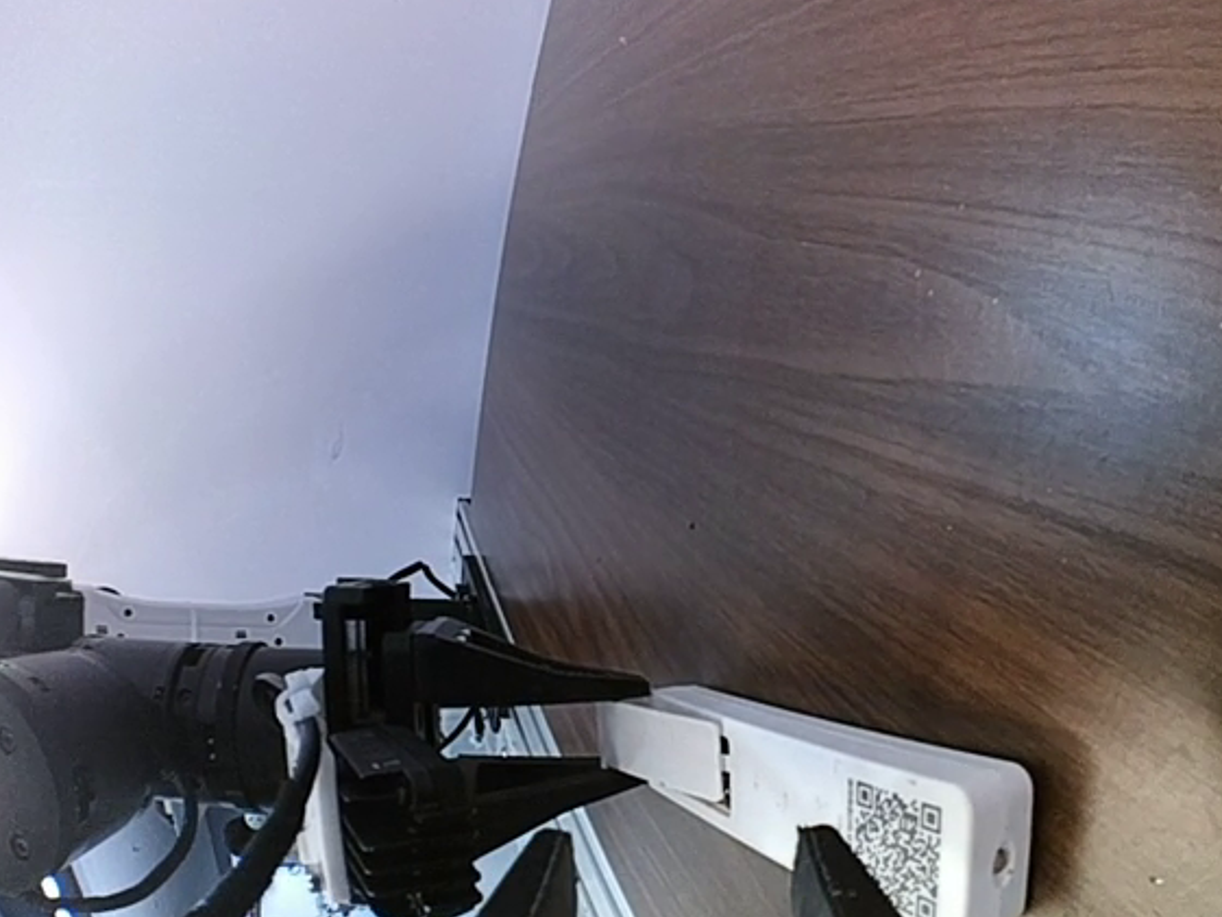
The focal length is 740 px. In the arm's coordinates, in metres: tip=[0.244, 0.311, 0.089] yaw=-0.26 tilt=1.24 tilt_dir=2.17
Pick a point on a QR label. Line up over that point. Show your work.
QR label: pixel (896, 833)
Going straight down, the gripper lands at: (991, 799)
Error right in the image ≈ -0.021 m
Error up in the image ≈ -0.009 m
Image right, in the arm's axes = (cos(yaw), sin(yaw)) = (cos(-0.26), sin(-0.26)) = (0.966, -0.257)
Image up, in the arm's axes = (-sin(yaw), cos(yaw)) = (0.257, 0.966)
Move = error right × image right + error up × image up = -0.021 × (0.966, -0.257) + (-0.009) × (0.257, 0.966) = (-0.023, -0.003) m
New position = tip + move = (0.244, 0.311) + (-0.023, -0.003) = (0.221, 0.308) m
Length of the move = √((-0.023)² + (-0.003)²) = 0.023 m
Lined up before the move (within 0.02 m)? 0.023 ≥ 0.02, so no
